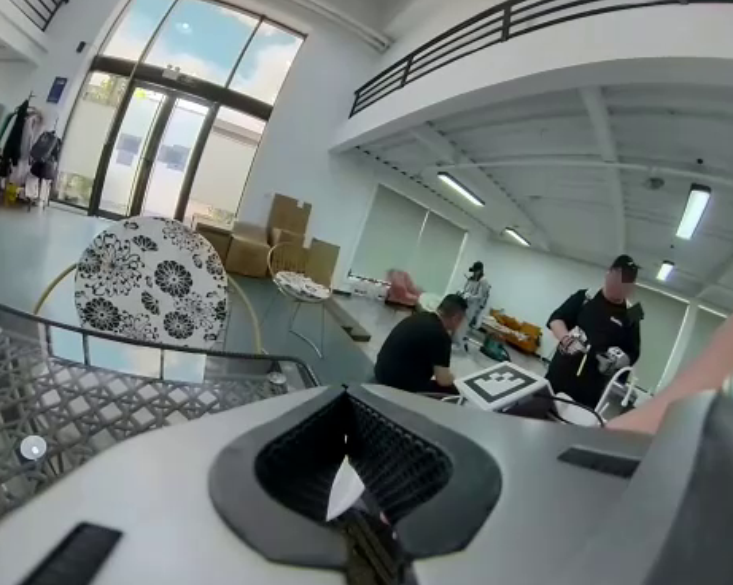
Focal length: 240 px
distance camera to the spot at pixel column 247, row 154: 3.22 m
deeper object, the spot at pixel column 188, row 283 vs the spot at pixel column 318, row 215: the spot at pixel column 318, row 215
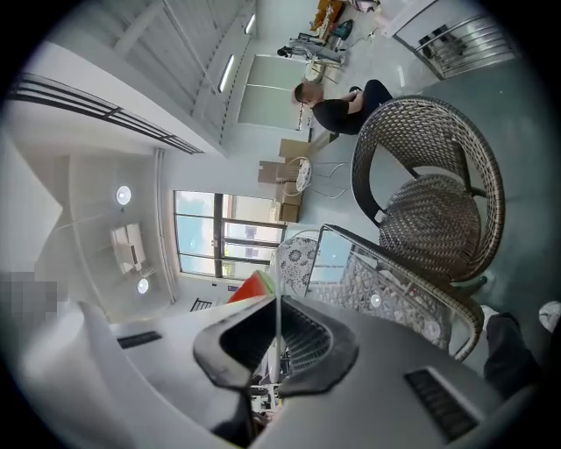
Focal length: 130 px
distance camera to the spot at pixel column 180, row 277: 4.32 m
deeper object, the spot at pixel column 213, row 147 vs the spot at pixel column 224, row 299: the spot at pixel column 224, row 299
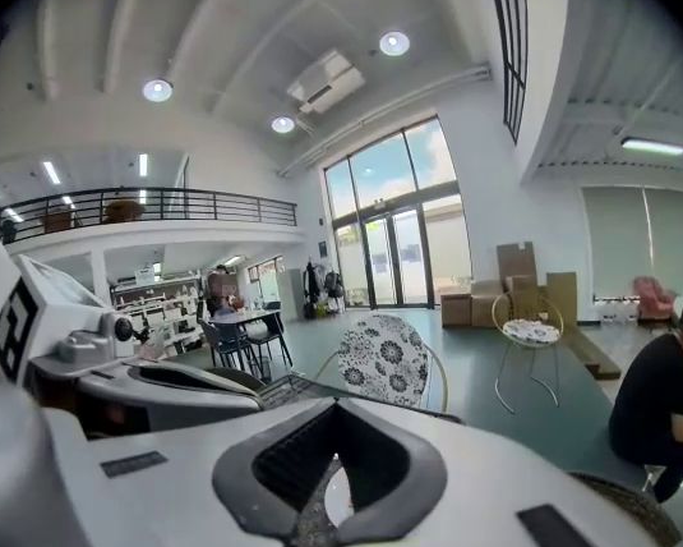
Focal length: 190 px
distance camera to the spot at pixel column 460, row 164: 3.19 m
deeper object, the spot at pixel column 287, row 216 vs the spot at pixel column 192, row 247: the spot at pixel column 287, row 216
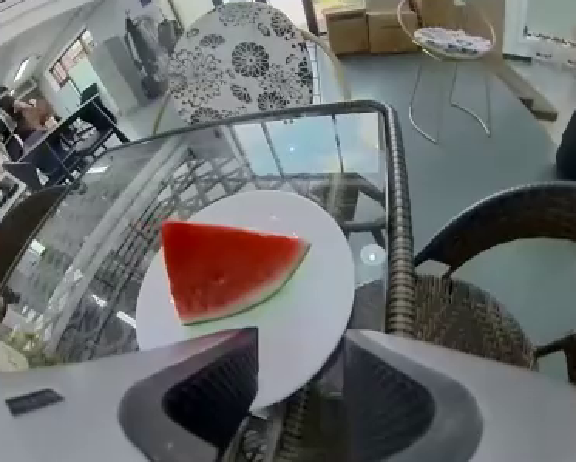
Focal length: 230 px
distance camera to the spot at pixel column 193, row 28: 0.43 m
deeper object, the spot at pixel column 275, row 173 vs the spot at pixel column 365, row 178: the spot at pixel column 275, row 173
